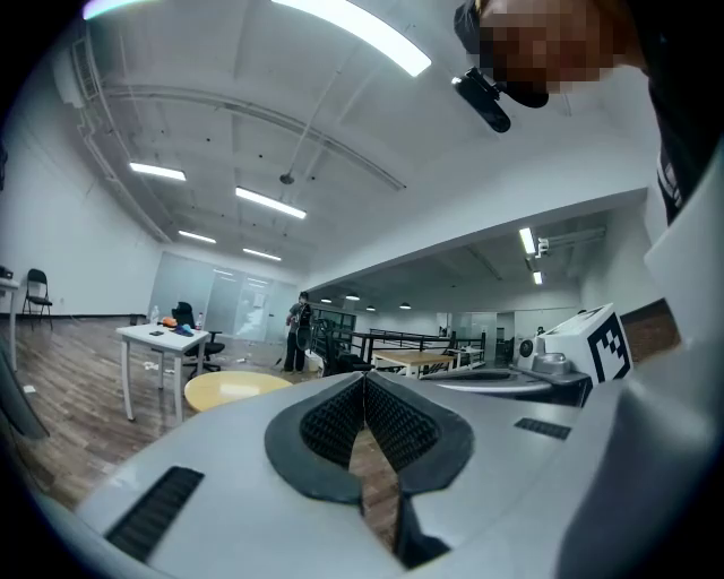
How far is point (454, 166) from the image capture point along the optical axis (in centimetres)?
182.2

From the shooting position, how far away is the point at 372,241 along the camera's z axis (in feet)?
10.22

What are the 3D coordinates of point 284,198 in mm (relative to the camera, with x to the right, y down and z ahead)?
(-1821, -2122, 3514)

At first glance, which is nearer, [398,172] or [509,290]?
[398,172]

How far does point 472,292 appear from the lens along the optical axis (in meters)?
6.23

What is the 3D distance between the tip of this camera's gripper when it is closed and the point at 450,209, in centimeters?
228.1

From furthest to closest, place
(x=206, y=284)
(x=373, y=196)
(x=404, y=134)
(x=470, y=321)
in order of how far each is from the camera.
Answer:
(x=470, y=321) > (x=206, y=284) > (x=373, y=196) > (x=404, y=134)

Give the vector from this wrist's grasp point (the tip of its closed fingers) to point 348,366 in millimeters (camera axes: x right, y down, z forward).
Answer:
(-160, 803, 1678)

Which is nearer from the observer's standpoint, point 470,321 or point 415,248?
point 415,248

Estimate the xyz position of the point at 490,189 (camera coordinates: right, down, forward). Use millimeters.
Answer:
(1368, -1076, 1432)

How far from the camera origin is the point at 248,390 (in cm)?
74.0

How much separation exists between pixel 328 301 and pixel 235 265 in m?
3.91

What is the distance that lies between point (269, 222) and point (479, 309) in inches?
316.61

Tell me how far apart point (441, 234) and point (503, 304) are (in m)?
5.76

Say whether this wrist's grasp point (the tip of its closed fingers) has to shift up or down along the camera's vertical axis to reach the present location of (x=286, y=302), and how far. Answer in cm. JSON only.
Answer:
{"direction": "down", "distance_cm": 45.7}

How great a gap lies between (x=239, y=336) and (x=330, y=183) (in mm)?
5686

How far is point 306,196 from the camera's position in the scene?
3.42 meters

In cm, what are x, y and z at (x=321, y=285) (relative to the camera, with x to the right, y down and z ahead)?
(-120.7, -11.3, 496.1)

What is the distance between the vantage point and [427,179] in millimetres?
2207

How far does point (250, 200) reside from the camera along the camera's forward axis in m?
3.63

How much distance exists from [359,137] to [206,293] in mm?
6425

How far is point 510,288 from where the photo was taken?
534.4 centimetres

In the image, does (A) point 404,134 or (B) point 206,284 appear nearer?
(A) point 404,134

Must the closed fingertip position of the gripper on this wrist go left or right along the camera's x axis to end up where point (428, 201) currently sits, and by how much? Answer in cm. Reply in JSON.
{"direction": "right", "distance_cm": 90.4}

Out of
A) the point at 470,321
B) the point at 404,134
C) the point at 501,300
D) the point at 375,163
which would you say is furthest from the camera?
the point at 470,321

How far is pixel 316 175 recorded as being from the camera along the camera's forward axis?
2.82 metres

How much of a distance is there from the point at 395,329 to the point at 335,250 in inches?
186.56
